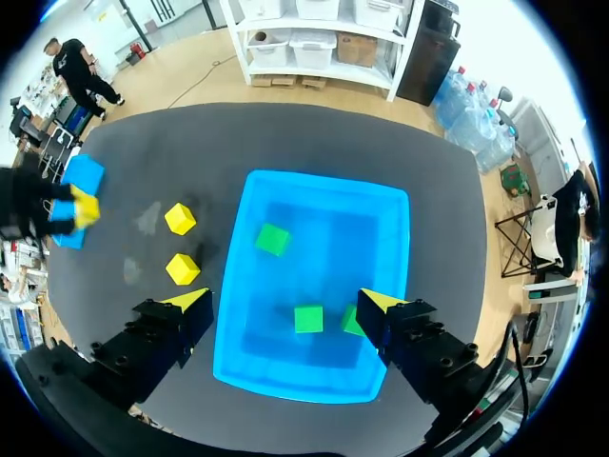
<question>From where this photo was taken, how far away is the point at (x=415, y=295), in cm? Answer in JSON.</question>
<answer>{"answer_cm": 22.1}</answer>
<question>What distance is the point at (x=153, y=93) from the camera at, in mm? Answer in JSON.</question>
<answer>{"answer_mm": 1469}</answer>
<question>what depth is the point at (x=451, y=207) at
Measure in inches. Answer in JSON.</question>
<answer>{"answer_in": 9.6}</answer>
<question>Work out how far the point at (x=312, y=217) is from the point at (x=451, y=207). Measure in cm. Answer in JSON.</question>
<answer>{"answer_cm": 22.7}</answer>
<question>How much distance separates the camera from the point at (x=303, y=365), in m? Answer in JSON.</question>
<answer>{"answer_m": 0.207}</answer>
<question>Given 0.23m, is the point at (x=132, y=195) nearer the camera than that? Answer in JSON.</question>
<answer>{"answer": false}</answer>
